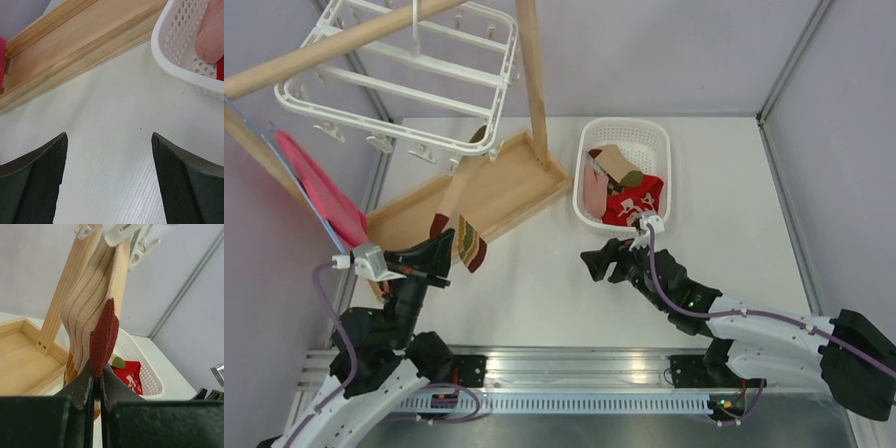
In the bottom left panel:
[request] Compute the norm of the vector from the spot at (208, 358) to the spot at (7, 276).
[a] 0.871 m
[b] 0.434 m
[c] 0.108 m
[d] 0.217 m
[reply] a
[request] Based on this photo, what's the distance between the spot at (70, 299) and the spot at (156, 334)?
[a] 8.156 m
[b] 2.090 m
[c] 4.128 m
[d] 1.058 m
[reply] d
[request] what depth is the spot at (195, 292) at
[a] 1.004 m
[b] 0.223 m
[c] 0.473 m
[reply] a
